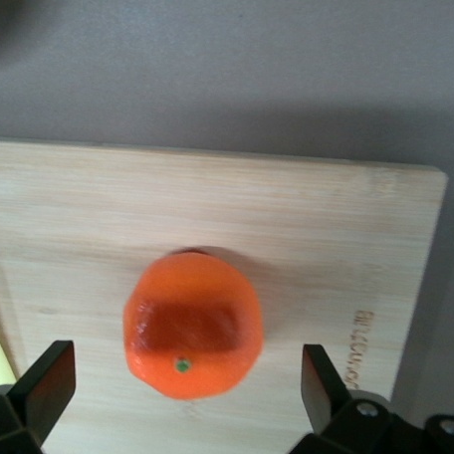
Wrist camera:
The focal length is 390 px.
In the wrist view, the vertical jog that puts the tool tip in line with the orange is 0.9 cm up.
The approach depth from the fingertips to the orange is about 2.0 cm.
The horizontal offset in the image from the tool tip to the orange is 0.1 cm to the right.
